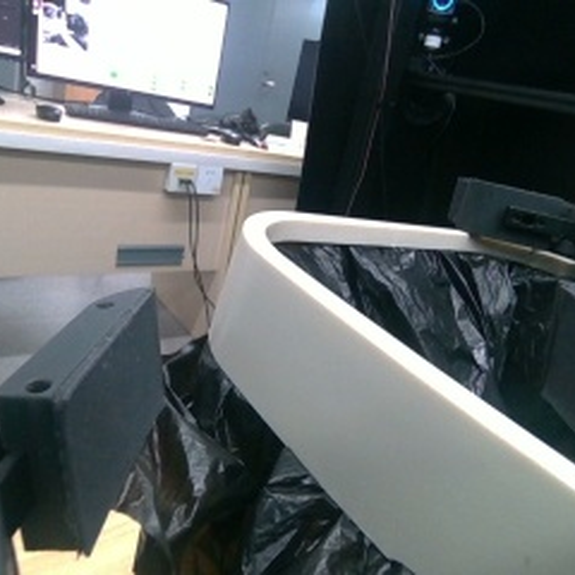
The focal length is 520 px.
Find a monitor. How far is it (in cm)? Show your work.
Pixel: (128, 46)
Edge pixels: (27, 53), (221, 53)
Apparent size = 221 − 27 = 194 px
Real size ≈ 63.6 cm
Depth = focal length × real size ÷ apparent size = 520 × 63.6 ÷ 194 = 170.5 cm
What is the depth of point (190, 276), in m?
1.924
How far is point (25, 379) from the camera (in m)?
0.069
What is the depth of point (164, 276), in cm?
214.2
